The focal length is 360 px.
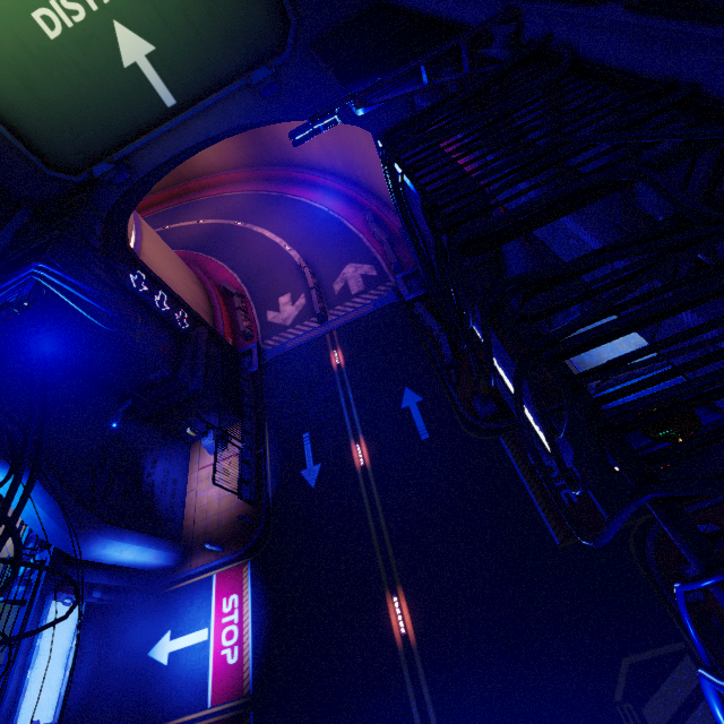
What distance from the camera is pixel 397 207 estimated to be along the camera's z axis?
4.67 metres

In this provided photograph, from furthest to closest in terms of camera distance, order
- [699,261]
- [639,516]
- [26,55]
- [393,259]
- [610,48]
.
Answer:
[393,259], [639,516], [26,55], [699,261], [610,48]

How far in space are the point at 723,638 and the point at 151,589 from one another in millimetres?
20611

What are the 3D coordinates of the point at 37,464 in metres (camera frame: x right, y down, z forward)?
(-8.68, 2.74, 9.70)

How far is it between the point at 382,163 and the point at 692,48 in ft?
9.42

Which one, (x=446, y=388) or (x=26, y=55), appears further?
(x=446, y=388)

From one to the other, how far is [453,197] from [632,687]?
15.9 m

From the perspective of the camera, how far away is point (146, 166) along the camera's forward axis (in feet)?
35.6

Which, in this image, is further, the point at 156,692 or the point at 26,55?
the point at 156,692

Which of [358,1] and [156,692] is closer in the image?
[358,1]

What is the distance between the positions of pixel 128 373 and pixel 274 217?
22387 millimetres

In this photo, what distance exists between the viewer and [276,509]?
16.6 meters

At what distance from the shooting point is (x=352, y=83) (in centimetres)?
641

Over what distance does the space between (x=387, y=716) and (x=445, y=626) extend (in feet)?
10.1

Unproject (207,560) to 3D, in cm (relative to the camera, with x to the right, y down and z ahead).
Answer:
(-691, 889, 1620)

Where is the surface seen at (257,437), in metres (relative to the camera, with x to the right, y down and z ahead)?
(-5.54, 3.98, 19.17)

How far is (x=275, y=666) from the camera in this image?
42.8 feet

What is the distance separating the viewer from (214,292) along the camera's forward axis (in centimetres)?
2717

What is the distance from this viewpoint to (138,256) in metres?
19.5

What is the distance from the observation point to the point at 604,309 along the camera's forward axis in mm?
2074

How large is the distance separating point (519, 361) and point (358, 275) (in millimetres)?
22782

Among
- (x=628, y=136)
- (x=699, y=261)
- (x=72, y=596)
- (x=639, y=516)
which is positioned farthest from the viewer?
(x=72, y=596)

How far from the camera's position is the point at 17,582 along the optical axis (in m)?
13.0
